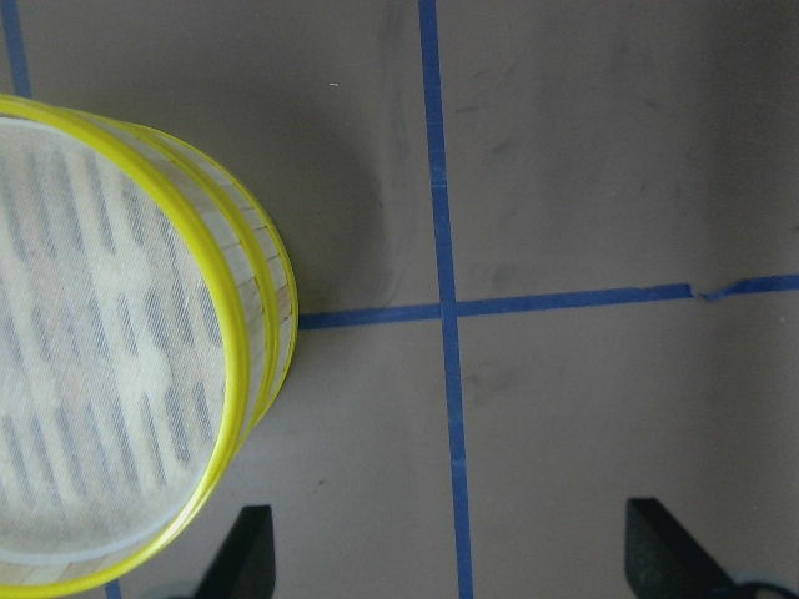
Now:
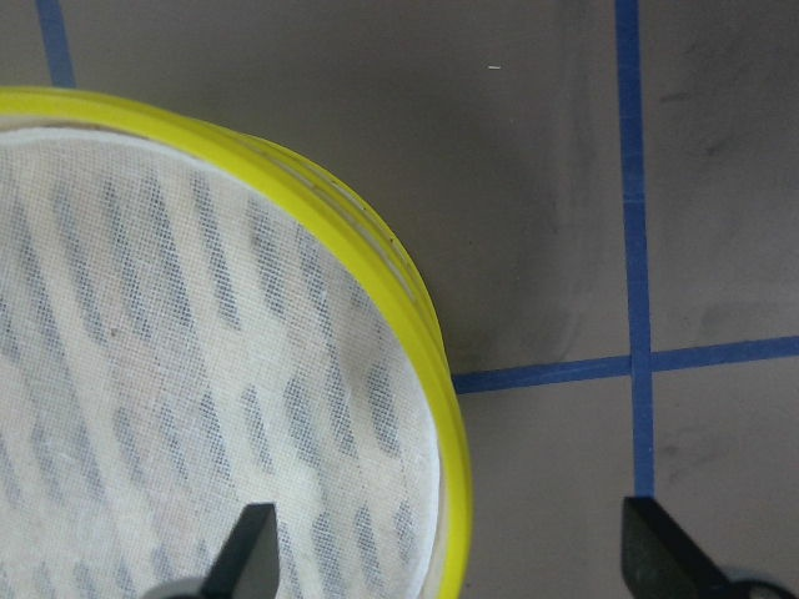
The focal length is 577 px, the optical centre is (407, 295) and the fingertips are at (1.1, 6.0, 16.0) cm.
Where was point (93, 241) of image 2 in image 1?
[20, 191]
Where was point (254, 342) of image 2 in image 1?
[124, 263]
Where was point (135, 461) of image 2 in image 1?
[44, 342]
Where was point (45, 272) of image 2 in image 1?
out of view
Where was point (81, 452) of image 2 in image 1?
[9, 334]
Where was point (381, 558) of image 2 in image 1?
[211, 418]
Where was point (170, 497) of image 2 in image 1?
[67, 368]
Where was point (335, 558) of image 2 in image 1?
[179, 418]
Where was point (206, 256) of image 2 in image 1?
[93, 204]
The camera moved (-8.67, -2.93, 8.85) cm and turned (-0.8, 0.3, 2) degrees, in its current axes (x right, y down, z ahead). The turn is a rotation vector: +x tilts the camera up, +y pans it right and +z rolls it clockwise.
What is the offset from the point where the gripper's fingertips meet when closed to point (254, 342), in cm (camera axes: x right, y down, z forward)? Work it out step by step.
Match in image 1: (124, 263)
Lens distortion: small
With the camera's turn undone = (124, 263) rotated by (0.8, -0.3, -2) degrees = (119, 265)
Parallax in x = 119 - 254 = -135 px
Pixels from centre = 119 - 407 = -288 px
Depth = (focal length * move right - pixels from centre * move ahead) / parallax = (577 * (-8.67) - (-288) * 8.85) / (-135) = (-5002.59 - (-2548.8)) / (-135) = -2453.79 / (-135) = 18.2 cm
Right of the camera = (x - centre x) * depth / focal length = (254 - 407) * 18.2 / 577 = -4.8 cm
Down from the camera = (y - centre y) * depth / focal length = (342 - 295) * 18.2 / 577 = 1.5 cm
Offset = (right, down, depth) - fingertips = (-4.8, 1.5, 18.2) - (1.1, 6.0, 16.0) = (-5.9, -4.5, 2.2) cm
Is that point where the fingertips would close? no
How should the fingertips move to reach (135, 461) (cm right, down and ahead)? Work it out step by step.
Match in image 1: (44, 342)
Lens distortion: small
With the camera's turn undone = (44, 342) rotated by (0.8, -0.3, -2) degrees = (42, 347)
Parallax in y = 347 - 461 = -114 px
Pixels from centre = 347 - 295 = 52 px
Depth = (focal length * move down - pixels from centre * move ahead) / parallax = (577 * (-2.93) - 52 * 8.85) / (-114) = (-1690.61 - 460.2) / (-114) = -2150.81 / (-114) = 18.9 cm
Right of the camera = (x - centre x) * depth / focal length = (135 - 407) * 18.9 / 577 = -8.9 cm
Down from the camera = (y - centre y) * depth / focal length = (461 - 295) * 18.9 / 577 = 5.4 cm
Offset = (right, down, depth) - fingertips = (-8.9, 5.4, 18.9) - (1.1, 6.0, 16.0) = (-10.0, -0.6, 2.9) cm
Is that point where the fingertips would close? no
